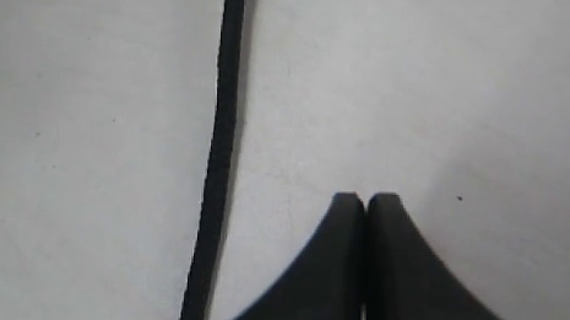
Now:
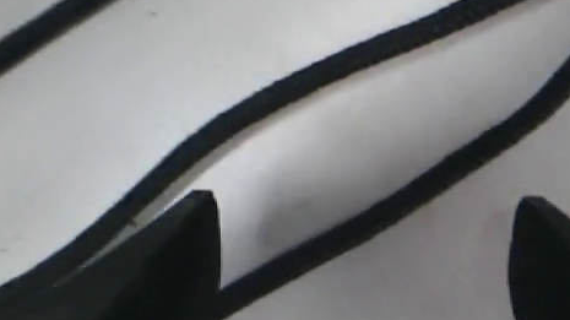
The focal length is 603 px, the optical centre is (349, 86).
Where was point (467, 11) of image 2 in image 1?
out of view
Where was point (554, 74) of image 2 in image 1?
out of view
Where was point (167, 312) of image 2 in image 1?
on the gripper
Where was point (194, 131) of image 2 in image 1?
out of view
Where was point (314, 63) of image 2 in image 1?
out of view
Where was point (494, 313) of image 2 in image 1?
out of view
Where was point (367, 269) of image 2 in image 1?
out of view
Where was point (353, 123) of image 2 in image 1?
out of view
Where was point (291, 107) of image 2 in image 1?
out of view
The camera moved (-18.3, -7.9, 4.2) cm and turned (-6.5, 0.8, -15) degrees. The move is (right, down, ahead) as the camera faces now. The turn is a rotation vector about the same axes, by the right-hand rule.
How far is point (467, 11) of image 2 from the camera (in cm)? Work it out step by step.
Same point in image 1: out of view, so can't triangulate
Estimated depth: about 15.9 cm
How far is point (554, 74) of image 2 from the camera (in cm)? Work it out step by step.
Same point in image 1: out of view, so can't triangulate
Estimated depth: about 15.8 cm
